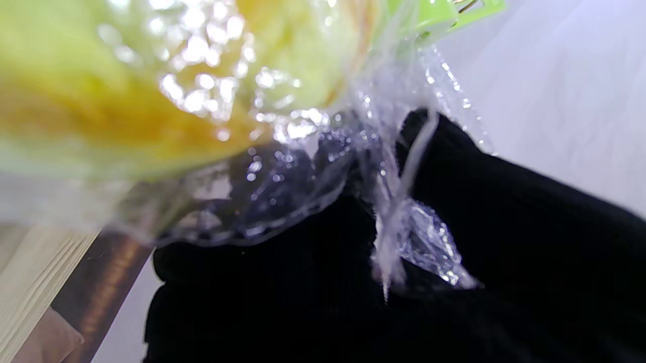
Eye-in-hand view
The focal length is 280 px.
How far off is the point at (537, 121) from the point at (122, 264)? Answer in inches.
Answer: 27.9 inches.
How far off is the point at (627, 84) from the point at (613, 124)? Answer in inches.
Answer: 3.4 inches.
How far off is the point at (473, 83) from the point at (610, 14)? Answer in inches.
Answer: 13.1 inches.
How far is the point at (122, 264) from where the picture was taken? Answer in inches.
Answer: 15.1 inches.
Does the point at (613, 124) fall at a range of less than 46 inches from the camera? True or false?
Answer: True.
depth from camera for the point at (627, 84)
Answer in inches.
Answer: 20.1 inches.
distance camera the point at (610, 14)
Answer in inches.
Answer: 20.2 inches.
